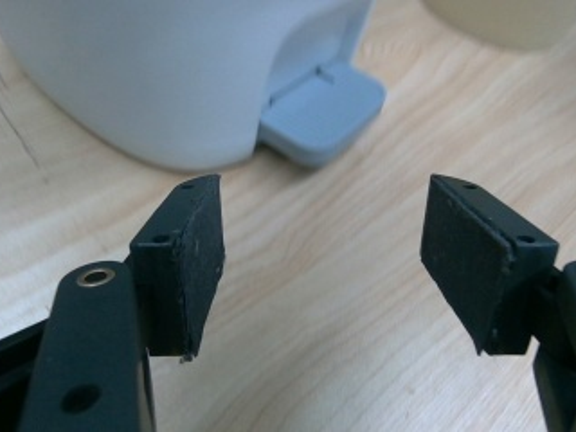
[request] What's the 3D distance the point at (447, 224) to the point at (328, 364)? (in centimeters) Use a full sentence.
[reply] Going straight from the point at (447, 224) to the point at (328, 364) covers 8.1 cm.
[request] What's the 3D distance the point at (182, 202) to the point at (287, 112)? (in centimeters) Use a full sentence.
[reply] Going straight from the point at (182, 202) to the point at (287, 112) covers 10.7 cm.
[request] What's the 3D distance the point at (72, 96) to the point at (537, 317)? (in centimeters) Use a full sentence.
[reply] Going straight from the point at (72, 96) to the point at (537, 317) covers 19.3 cm.
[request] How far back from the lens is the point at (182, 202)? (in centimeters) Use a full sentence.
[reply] Measured from the camera, the point at (182, 202) is 8.9 cm away.
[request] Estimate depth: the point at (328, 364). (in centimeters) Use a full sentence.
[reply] The depth of the point at (328, 364) is 15.0 cm.
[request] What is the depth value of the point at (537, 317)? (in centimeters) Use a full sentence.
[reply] The photo places the point at (537, 317) at a depth of 7.4 cm.
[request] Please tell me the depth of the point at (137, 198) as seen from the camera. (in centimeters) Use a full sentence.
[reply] The camera is separated from the point at (137, 198) by 17.9 cm.
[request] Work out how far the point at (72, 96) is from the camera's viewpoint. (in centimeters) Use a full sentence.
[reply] The camera is separated from the point at (72, 96) by 17.8 cm.
